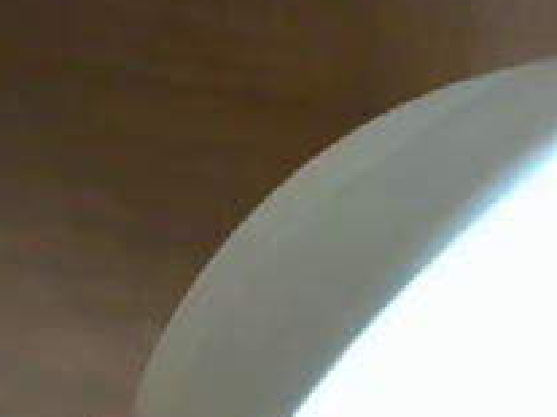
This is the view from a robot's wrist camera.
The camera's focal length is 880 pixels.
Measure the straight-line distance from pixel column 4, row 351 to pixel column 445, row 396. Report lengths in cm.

8.2

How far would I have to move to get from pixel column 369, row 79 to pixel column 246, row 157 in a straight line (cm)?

2.5

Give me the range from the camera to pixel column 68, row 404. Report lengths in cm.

16.4

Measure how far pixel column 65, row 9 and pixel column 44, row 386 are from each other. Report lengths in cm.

7.1

